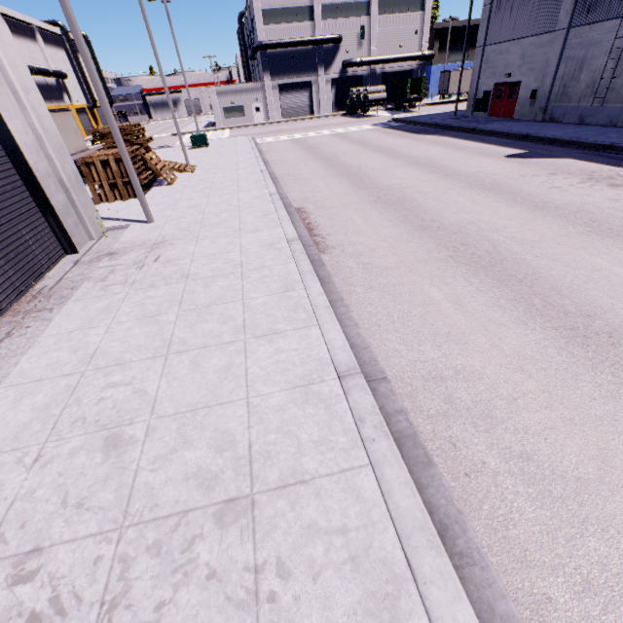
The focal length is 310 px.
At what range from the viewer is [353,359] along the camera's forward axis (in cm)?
450

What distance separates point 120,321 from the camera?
19.4 ft

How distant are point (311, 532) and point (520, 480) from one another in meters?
2.23

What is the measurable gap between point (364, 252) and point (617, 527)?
637 cm

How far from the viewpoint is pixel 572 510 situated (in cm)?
299

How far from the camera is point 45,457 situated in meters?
3.69

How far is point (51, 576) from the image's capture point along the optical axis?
272cm

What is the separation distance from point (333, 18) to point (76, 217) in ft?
167

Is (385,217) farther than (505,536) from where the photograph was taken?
Yes

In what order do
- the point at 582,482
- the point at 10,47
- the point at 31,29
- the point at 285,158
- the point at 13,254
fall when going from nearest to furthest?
1. the point at 582,482
2. the point at 13,254
3. the point at 10,47
4. the point at 285,158
5. the point at 31,29

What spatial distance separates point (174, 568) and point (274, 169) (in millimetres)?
18355

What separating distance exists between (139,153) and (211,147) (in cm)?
1410

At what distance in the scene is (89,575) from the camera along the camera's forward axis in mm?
2697

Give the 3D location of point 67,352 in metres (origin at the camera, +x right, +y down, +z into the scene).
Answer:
(-4.13, 0.70, 5.28)

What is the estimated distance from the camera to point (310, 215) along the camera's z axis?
35.2ft

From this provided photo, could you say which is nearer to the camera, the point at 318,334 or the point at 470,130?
the point at 318,334

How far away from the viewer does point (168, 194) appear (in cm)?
1412

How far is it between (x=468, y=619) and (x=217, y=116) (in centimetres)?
5563

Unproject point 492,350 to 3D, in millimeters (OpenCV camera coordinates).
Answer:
(2776, 606, 4789)

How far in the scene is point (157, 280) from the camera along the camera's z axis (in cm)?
717

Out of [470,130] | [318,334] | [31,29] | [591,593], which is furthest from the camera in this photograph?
[31,29]

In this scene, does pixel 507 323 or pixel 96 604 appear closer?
pixel 96 604

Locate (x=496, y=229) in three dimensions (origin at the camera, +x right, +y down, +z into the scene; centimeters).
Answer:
(501, -222, 842)
